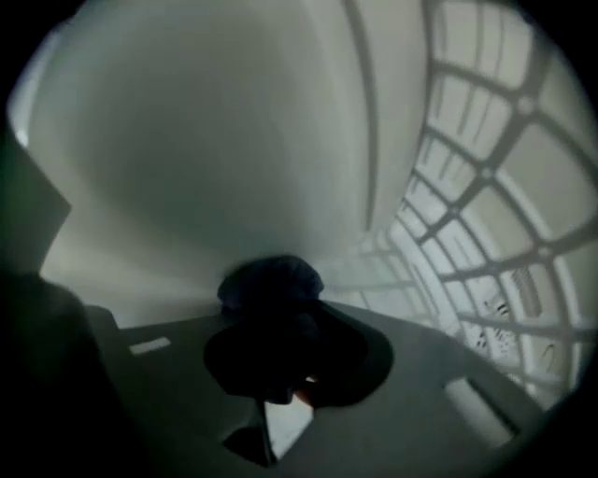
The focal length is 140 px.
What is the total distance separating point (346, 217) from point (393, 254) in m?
0.069

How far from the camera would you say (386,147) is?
0.055 m

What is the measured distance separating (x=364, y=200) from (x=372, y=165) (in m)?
0.024

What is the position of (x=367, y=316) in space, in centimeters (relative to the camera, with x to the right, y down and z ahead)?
(4.0, 5.0, 7.1)

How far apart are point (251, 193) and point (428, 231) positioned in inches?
4.44

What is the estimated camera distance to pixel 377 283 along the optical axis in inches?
4.44

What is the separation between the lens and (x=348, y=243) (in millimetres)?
122

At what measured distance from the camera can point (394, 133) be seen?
1.96 inches

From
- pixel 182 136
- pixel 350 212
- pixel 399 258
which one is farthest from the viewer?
pixel 399 258

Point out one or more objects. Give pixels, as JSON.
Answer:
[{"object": "dark blue cloth", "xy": [272, 286]}]

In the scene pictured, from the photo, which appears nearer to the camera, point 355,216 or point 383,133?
point 383,133

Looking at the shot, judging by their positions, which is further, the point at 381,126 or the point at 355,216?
the point at 355,216

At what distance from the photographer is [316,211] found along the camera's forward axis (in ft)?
0.253

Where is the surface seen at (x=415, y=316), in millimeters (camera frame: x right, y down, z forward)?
(98, 72, 88)

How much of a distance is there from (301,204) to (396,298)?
11.4 cm

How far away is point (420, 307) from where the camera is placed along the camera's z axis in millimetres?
89

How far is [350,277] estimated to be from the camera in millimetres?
124

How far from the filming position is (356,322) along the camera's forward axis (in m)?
0.067
